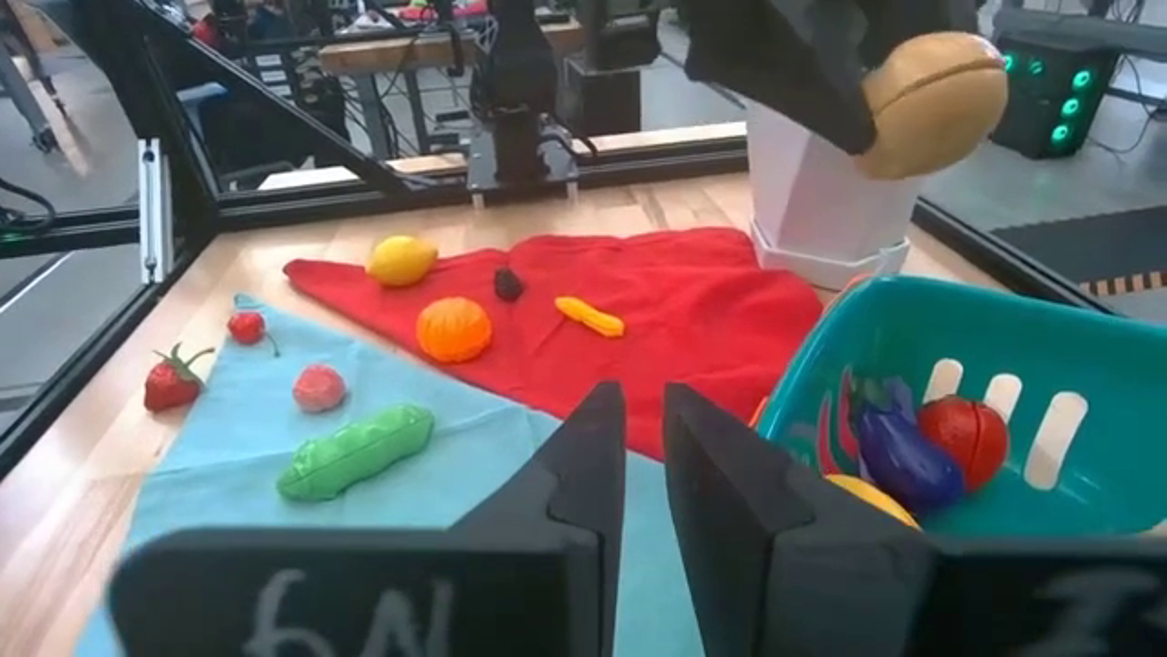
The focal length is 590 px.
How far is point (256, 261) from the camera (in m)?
0.594
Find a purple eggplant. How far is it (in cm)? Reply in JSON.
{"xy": [914, 471], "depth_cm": 28.1}
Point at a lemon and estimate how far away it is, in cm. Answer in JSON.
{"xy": [403, 258], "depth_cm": 50.8}
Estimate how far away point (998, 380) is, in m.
0.306
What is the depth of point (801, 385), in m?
0.243
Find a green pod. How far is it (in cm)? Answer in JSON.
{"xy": [338, 458], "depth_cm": 32.8}
